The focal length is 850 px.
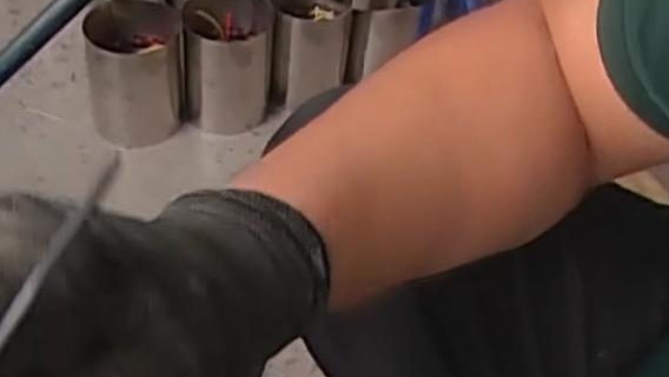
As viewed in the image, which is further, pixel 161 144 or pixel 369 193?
pixel 161 144

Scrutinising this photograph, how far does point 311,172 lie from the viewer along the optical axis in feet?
1.180

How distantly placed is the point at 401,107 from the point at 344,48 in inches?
31.74

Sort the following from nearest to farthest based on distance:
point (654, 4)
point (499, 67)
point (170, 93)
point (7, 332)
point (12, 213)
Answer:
1. point (7, 332)
2. point (12, 213)
3. point (654, 4)
4. point (499, 67)
5. point (170, 93)

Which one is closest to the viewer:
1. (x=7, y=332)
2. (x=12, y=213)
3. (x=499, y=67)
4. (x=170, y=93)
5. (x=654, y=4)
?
(x=7, y=332)

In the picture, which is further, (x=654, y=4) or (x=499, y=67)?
(x=499, y=67)

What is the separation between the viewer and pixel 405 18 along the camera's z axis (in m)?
1.168

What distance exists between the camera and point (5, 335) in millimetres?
192

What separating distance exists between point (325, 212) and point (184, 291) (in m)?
0.147

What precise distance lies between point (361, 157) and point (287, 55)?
808 mm

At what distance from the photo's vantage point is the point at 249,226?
0.932ft

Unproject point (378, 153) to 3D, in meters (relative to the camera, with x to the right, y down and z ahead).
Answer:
(0.019, -0.015, 0.367)

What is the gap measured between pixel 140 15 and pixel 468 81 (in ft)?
2.688

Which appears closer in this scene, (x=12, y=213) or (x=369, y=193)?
(x=12, y=213)

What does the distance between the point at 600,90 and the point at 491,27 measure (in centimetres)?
5.9

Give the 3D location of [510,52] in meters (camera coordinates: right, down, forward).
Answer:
(0.083, -0.064, 0.402)

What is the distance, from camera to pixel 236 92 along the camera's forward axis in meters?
1.156

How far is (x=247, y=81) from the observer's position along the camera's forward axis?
3.769 feet

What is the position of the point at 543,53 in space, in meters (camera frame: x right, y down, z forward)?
(0.098, -0.063, 0.401)

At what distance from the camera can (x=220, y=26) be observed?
1163 mm

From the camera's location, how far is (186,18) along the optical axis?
3.679 ft

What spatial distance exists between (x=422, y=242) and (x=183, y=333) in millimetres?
185

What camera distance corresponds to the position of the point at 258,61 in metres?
1.127
